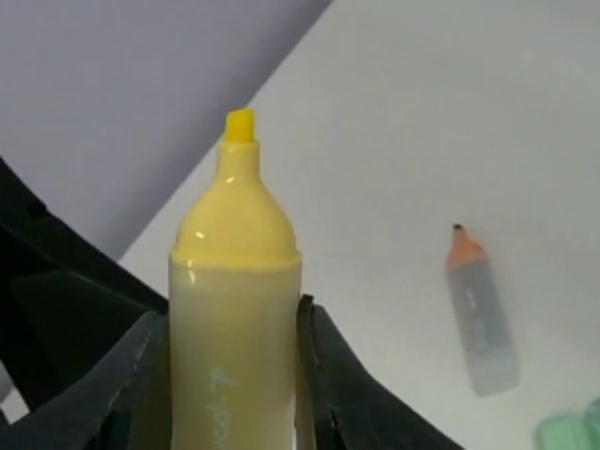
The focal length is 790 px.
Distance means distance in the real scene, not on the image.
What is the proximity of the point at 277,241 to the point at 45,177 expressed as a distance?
495 millimetres

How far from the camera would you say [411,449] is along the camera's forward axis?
0.083 m

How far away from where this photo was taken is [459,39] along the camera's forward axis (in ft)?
1.783

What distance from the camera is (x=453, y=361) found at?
1.404ft

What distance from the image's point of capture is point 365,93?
56.9cm

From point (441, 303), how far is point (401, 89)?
0.172 meters

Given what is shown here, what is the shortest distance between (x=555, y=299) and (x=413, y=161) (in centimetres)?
13.9

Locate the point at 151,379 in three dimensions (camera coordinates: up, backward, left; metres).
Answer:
(-0.022, -0.111, 0.021)

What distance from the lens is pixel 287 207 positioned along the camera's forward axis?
1.827 feet

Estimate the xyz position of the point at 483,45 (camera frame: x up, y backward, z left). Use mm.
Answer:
(119, -530, -121)

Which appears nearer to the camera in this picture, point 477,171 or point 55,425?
point 55,425

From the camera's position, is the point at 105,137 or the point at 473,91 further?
the point at 105,137

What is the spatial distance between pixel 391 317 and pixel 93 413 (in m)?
0.379

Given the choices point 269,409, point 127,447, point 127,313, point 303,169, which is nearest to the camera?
point 127,447

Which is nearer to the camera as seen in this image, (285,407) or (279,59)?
(285,407)

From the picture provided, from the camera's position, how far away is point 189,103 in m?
0.637

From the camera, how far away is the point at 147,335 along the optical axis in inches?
5.05

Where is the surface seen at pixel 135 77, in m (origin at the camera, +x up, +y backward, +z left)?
(0.113, -0.600, 0.127)

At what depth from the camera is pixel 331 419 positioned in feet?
0.306

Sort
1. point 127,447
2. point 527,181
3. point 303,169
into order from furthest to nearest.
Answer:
1. point 303,169
2. point 527,181
3. point 127,447

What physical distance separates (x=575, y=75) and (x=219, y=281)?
39.7 centimetres

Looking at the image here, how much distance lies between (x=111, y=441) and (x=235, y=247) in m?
0.053

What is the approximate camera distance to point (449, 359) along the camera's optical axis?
0.430 metres
